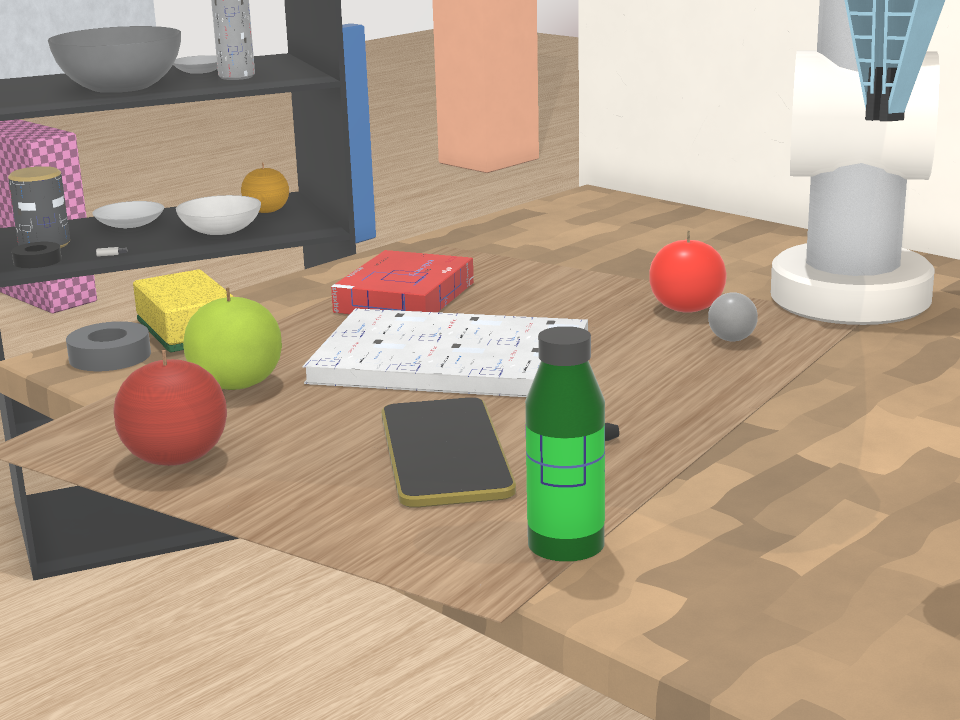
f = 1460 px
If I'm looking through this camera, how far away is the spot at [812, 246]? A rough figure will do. 1.3 meters
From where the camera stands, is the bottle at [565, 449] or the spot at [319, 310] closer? The bottle at [565, 449]
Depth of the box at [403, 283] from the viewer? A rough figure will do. 1.3 meters
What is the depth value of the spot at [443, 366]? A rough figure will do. 1.1 meters
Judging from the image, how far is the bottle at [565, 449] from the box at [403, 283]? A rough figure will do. 0.5 meters
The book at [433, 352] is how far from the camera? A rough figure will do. 1.1 meters
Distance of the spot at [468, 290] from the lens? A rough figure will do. 1.3 meters
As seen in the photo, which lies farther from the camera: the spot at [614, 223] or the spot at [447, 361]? The spot at [614, 223]
